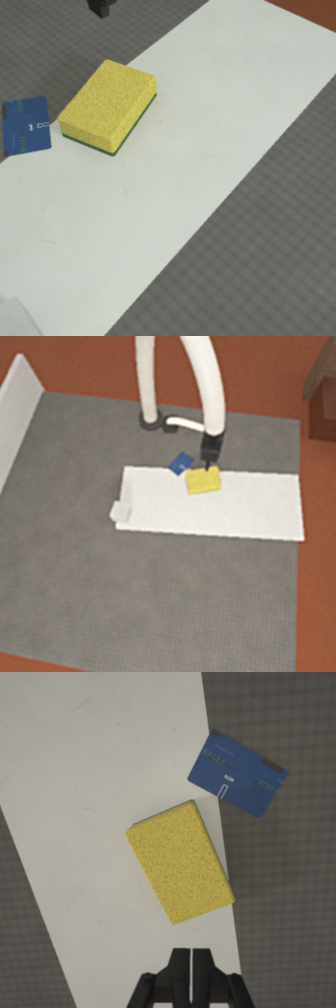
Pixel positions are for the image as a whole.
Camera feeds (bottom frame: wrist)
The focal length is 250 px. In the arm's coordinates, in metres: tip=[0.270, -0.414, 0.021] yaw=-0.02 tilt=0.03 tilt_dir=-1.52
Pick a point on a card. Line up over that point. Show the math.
Card: at (236, 774)
Where the gripper would land: (191, 879)
Offset right in the image ≈ 0.043 m
Offset up in the image ≈ 0.099 m
Image right, in the arm's axes = (cos(yaw), sin(yaw)) = (cos(-0.02), sin(-0.02)) = (1.000, -0.020)
Image up, in the arm's axes = (-sin(yaw), cos(yaw)) = (0.020, 1.000)
Move = offset right × image right + offset up × image up = 0.043 × (1.000, -0.020) + 0.099 × (0.020, 1.000) = (0.045, 0.098) m
Goal = tip + move = (0.270, -0.414) + (0.045, 0.098) = (0.315, -0.316) m
Length of the move = √(0.045² + 0.098²) = 0.108 m
Lined up before moving (within 0.02 m)? 0.108 ≥ 0.02, so no
